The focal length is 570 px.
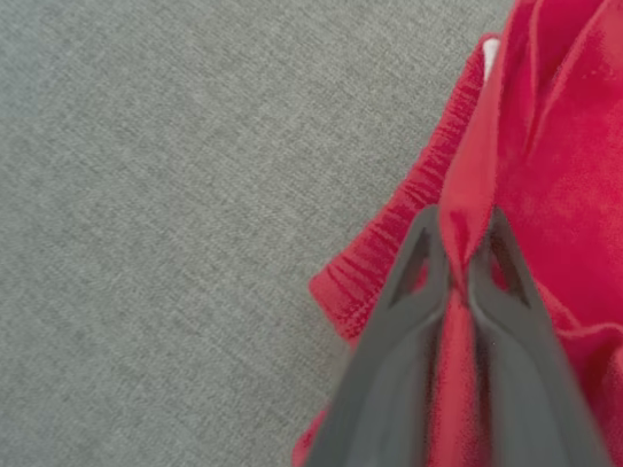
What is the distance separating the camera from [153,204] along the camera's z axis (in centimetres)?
18.6

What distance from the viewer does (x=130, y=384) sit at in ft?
0.594

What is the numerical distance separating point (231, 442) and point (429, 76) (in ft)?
0.401

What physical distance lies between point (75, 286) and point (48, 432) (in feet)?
0.136

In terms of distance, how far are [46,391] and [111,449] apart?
25 mm

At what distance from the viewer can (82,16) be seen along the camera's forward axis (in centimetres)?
20.2

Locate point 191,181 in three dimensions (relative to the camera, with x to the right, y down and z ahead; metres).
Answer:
(-0.034, -0.016, 0.184)

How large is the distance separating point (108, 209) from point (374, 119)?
0.083 m

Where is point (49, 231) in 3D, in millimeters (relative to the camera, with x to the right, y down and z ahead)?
(-74, -1, 193)

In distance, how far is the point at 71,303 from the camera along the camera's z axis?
18.8 centimetres

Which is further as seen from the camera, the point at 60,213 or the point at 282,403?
the point at 60,213

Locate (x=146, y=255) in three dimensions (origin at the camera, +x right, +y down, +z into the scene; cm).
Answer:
(-4.6, 0.6, 18.4)

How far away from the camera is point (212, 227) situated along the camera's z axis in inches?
7.12

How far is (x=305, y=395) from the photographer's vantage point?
167 millimetres

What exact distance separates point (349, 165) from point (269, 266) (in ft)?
0.124

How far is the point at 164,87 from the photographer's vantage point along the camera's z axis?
191 mm

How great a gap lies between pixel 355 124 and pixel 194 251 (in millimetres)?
60

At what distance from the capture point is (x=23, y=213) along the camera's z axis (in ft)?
0.641

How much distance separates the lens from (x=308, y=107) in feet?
0.592

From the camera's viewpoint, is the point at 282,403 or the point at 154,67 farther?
the point at 154,67
